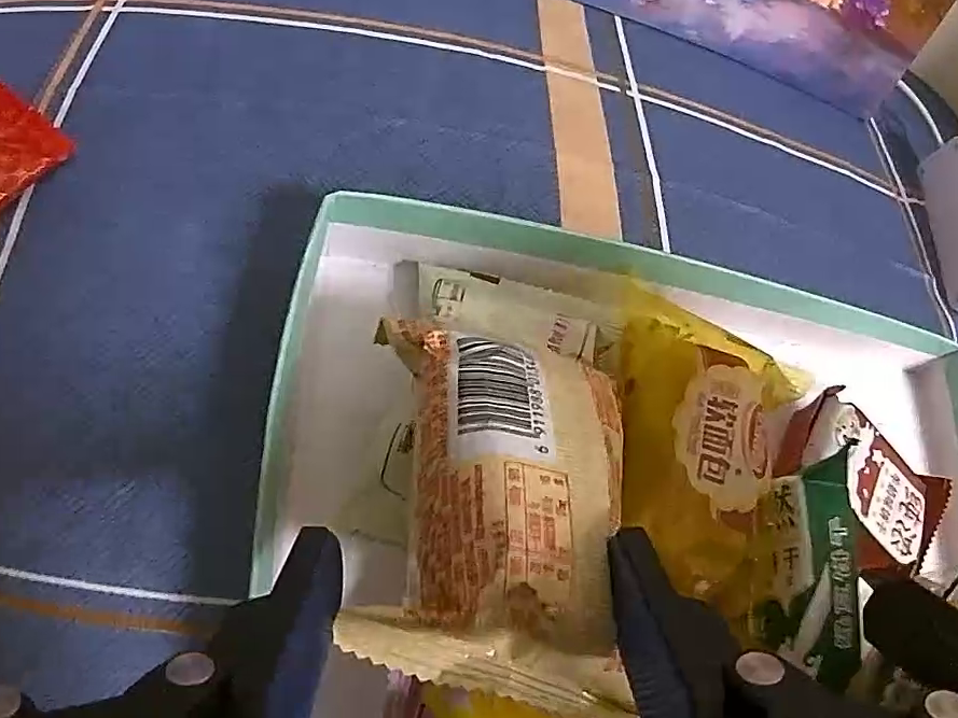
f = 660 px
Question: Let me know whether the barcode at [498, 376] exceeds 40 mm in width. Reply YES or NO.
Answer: NO

